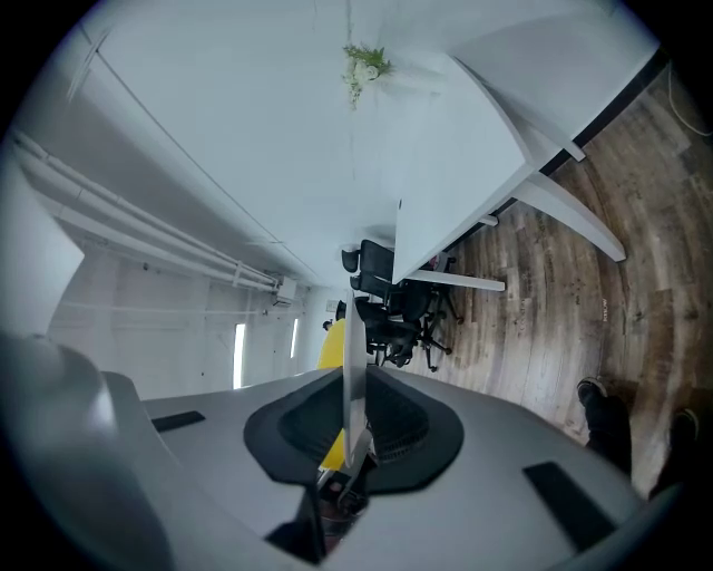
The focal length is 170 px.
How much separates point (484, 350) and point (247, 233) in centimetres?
290.3

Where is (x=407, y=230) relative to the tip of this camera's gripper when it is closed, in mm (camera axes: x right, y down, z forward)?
(239, -307, 671)

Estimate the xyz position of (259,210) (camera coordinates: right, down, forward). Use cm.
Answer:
(-99.0, -71.9, 145.1)

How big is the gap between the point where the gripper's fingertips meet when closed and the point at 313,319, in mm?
5955

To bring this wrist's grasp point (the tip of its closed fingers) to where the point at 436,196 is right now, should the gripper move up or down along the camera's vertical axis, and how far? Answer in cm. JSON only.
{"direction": "up", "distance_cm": 30.1}

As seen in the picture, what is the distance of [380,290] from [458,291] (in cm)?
113.3

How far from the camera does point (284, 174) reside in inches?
38.63

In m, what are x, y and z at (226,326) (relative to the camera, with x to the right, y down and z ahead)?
(-2.655, 0.869, 2.822)

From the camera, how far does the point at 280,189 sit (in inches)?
44.96

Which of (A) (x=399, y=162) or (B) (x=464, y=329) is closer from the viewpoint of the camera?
(A) (x=399, y=162)

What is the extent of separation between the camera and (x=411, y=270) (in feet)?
2.27

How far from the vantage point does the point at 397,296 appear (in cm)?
211.2

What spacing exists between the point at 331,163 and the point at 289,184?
404 mm

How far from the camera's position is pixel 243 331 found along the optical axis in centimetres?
247.2

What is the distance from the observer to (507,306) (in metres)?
0.92

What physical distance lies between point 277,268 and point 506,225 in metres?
4.29

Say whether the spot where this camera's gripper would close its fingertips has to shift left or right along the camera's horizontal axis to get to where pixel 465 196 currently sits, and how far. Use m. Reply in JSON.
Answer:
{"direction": "right", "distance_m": 0.217}

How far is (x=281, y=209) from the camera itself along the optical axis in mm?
1429

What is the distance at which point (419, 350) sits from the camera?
95.88 inches

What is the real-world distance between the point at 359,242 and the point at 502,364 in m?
1.81

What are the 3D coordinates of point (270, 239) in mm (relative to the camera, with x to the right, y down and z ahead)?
(-1245, -612, 2164)

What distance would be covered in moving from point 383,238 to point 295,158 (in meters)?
1.18

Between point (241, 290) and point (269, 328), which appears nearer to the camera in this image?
point (241, 290)

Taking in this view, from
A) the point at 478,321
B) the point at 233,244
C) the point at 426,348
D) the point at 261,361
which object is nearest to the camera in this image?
the point at 478,321

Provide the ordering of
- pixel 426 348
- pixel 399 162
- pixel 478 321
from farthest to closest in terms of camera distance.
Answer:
pixel 426 348
pixel 478 321
pixel 399 162

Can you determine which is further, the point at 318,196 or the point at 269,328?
the point at 269,328

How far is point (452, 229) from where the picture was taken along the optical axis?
0.33 metres
